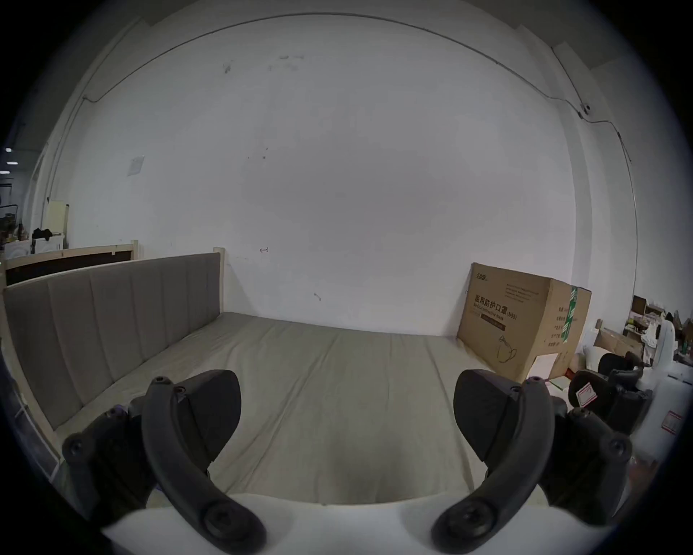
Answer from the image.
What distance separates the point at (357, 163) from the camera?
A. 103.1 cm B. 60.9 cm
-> A
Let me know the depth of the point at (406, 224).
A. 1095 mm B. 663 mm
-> A
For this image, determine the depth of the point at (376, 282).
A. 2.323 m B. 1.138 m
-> B
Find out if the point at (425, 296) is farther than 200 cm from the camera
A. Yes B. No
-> B
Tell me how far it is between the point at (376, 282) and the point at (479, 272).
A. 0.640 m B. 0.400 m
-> A
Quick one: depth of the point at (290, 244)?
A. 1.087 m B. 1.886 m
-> A
